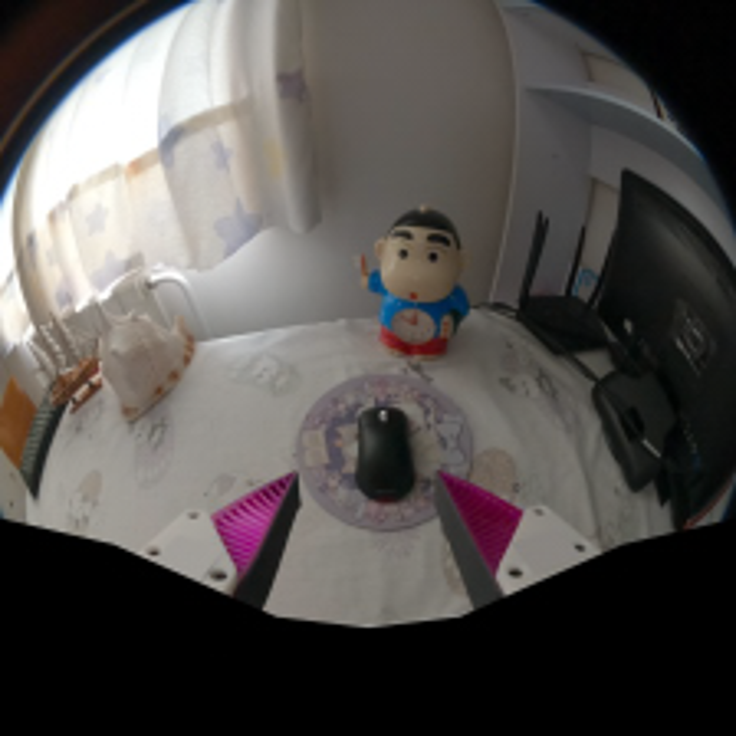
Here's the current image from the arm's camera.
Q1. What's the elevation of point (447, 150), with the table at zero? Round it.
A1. Measured up from the table, point (447, 150) is at 12 inches.

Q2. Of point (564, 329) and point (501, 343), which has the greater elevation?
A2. The one that's higher is point (564, 329).

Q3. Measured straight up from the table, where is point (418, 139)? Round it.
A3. Relative to the table, the height of point (418, 139) is 12 inches.

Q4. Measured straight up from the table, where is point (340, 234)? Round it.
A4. Measured up from the table, point (340, 234) is at 3 inches.

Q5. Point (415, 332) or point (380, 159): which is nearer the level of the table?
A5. Of point (415, 332) and point (380, 159), point (415, 332) is lower.

